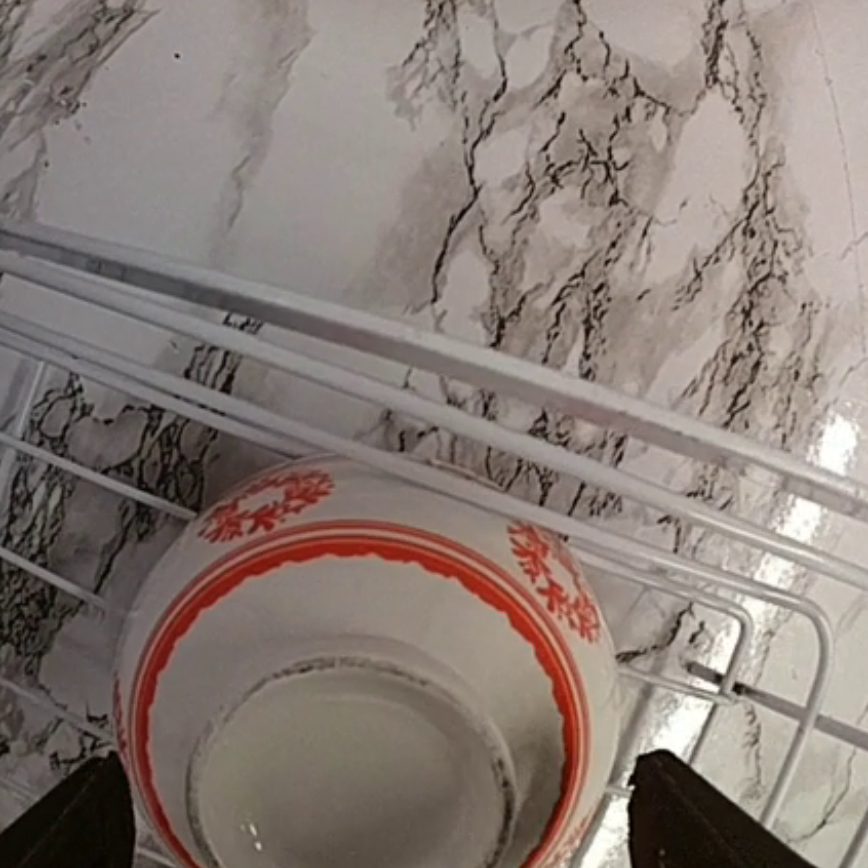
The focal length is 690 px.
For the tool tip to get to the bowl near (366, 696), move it 0.002 metres to the left, 0.016 metres up and 0.007 metres forward.
